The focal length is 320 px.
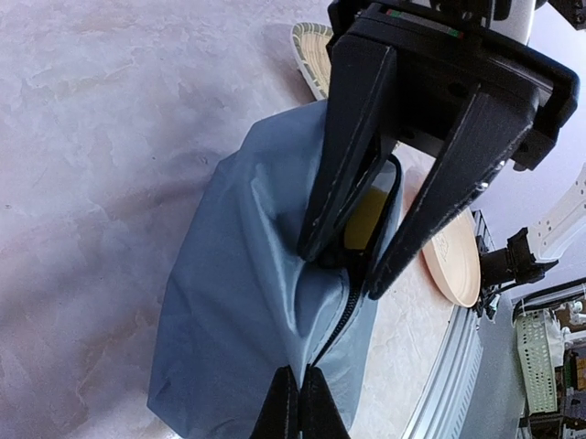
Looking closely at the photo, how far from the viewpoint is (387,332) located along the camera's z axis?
285 millimetres

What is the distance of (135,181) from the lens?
6.55 inches

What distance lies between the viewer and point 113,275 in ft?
0.470

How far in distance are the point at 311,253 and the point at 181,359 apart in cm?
7.6

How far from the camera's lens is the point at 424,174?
18.65 inches

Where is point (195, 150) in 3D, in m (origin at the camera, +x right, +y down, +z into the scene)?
(-0.064, -0.046, 0.202)

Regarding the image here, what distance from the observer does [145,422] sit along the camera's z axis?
0.127 meters

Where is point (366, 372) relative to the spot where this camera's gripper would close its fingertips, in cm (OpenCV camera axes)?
(6.0, 7.8, 15.4)

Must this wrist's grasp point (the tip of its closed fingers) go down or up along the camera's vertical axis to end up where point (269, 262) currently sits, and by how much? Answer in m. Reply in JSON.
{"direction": "up", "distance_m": 0.037}

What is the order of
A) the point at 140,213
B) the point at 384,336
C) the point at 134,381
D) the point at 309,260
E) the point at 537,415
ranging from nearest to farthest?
the point at 309,260 → the point at 134,381 → the point at 140,213 → the point at 384,336 → the point at 537,415

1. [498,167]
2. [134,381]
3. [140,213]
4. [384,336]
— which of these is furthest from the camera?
[384,336]

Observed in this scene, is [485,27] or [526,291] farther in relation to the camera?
[526,291]

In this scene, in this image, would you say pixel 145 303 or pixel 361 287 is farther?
pixel 145 303

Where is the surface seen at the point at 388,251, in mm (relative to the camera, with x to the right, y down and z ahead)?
(29, 9, 96)

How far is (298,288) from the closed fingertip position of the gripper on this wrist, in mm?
30

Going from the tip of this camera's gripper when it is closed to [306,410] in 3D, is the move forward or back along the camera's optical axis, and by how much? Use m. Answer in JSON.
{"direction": "back", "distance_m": 0.025}

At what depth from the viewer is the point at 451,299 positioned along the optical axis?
0.369 m

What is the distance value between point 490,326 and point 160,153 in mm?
609

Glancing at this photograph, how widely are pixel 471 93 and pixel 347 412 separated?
0.126 meters

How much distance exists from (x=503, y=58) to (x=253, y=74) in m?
0.226

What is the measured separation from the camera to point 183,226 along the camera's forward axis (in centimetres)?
18.0

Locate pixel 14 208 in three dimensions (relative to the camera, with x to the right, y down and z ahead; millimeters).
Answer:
(-134, -5, 115)

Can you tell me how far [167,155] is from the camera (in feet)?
0.608

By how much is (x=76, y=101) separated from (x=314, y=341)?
18.0cm

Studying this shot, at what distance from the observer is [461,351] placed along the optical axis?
39.1cm

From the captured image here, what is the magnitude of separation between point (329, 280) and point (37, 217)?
0.456ft
